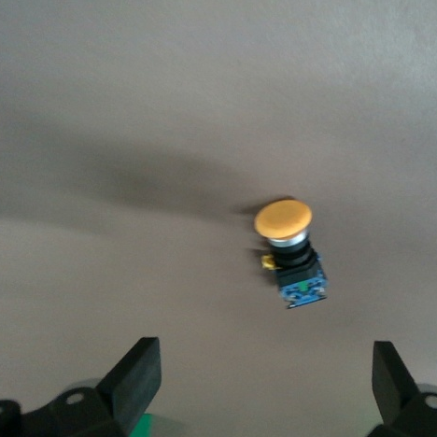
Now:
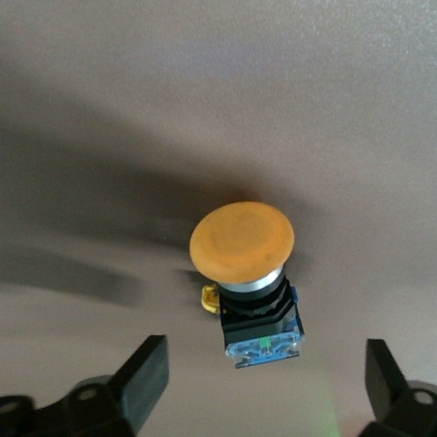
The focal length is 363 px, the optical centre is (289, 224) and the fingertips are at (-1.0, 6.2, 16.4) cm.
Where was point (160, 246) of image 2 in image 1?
[235, 232]
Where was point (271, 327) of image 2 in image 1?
[305, 273]
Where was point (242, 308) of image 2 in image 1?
[285, 259]
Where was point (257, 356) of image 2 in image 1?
[299, 298]
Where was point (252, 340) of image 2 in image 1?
[295, 284]
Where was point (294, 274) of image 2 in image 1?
[324, 245]
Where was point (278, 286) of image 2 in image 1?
[305, 245]
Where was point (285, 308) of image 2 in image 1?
[312, 261]
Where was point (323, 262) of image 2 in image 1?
[347, 239]
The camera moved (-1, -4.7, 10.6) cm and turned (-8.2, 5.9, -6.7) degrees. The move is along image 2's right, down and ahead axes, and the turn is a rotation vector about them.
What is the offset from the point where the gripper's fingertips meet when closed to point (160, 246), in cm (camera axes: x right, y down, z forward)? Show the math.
Match in image 1: (235, 232)
Lens distortion: small
Without the rotation = (235, 232) rotated by (8.2, -5.9, 6.7) degrees = (198, 171)
Disparity in y = 171 - 246 = -75 px
Pixels from centre = 171 - 224 = -53 px
Depth = (focal length * move down - pixels from centre * move ahead) / disparity = (363 * (-4.7) - (-53) * 10.6) / (-75) = (-1706.1 - (-561.8)) / (-75) = -1144.3 / (-75) = 15.3 cm
Right of the camera = (x - centre x) * depth / focal length = (160 - 289) * 15.3 / 363 = -5.4 cm
Down from the camera = (y - centre y) * depth / focal length = (246 - 224) * 15.3 / 363 = 0.9 cm
From the fingertips = (right, down, depth) - fingertips = (-5.4, 0.9, 15.3) - (-1.0, 6.2, 16.4) = (-4.4, -5.3, -1.1) cm
Between the fingers? no
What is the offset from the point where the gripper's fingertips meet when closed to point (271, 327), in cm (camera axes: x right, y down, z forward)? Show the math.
Match in image 1: (305, 273)
Lens distortion: small
Without the rotation = (305, 273) rotated by (8.2, -5.9, 6.7) degrees = (265, 220)
Disparity in y = 220 - 327 = -107 px
Pixels from centre = 220 - 224 = -4 px
Depth = (focal length * move down - pixels from centre * move ahead) / disparity = (363 * (-4.7) - (-4) * 10.6) / (-107) = (-1706.1 - (-42.4)) / (-107) = -1663.7 / (-107) = 15.5 cm
Right of the camera = (x - centre x) * depth / focal length = (271 - 289) * 15.5 / 363 = -0.8 cm
Down from the camera = (y - centre y) * depth / focal length = (327 - 224) * 15.5 / 363 = 4.4 cm
From the fingertips = (right, down, depth) - fingertips = (-0.8, 4.4, 15.5) - (-1.0, 6.2, 16.4) = (0.2, -1.8, -0.9) cm
Between the fingers? no
